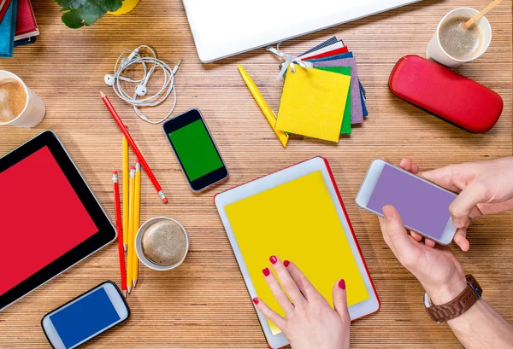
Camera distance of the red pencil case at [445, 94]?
0.726 m
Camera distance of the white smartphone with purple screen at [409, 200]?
0.710 m
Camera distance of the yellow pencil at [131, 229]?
0.731 m
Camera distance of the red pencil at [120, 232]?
0.735 m
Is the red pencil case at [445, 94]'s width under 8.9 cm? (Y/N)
Y
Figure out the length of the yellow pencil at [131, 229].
0.181 m
